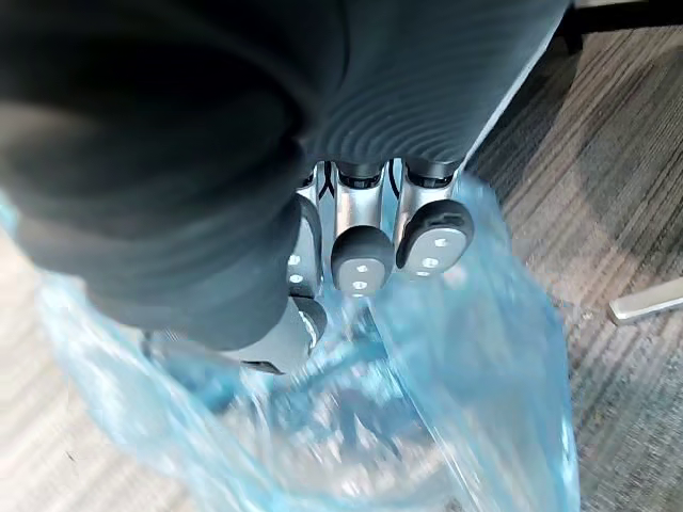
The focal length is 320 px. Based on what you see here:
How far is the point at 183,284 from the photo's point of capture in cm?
6.3

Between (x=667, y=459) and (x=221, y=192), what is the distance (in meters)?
0.387

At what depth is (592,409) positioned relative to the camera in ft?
0.935

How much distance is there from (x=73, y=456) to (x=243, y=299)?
60.8 cm

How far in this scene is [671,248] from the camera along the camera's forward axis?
32.1 cm

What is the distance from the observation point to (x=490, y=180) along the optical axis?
0.471 meters

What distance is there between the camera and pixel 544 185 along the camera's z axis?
429mm

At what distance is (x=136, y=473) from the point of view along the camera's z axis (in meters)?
0.426

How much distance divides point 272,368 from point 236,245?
0.055 m

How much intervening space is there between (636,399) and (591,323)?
7.4 centimetres

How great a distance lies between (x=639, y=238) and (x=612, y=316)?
0.324 ft

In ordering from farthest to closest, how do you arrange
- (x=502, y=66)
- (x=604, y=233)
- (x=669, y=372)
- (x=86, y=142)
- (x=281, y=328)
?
(x=604, y=233)
(x=669, y=372)
(x=281, y=328)
(x=502, y=66)
(x=86, y=142)

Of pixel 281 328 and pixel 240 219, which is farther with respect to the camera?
pixel 281 328

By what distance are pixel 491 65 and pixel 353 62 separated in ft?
0.097

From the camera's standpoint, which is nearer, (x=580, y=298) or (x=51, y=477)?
(x=580, y=298)

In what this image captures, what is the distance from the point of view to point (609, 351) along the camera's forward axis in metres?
0.301

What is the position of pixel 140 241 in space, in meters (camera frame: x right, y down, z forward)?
(-0.032, -0.005, 0.054)

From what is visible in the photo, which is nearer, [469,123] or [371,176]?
[469,123]

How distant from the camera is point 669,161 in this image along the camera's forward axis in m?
0.371

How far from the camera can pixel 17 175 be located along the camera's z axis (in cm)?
4.5

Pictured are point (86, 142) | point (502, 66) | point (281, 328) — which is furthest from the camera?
point (281, 328)

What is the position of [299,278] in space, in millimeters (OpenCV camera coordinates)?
(-12, 4, 116)

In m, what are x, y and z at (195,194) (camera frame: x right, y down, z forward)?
(-0.022, -0.012, 0.052)
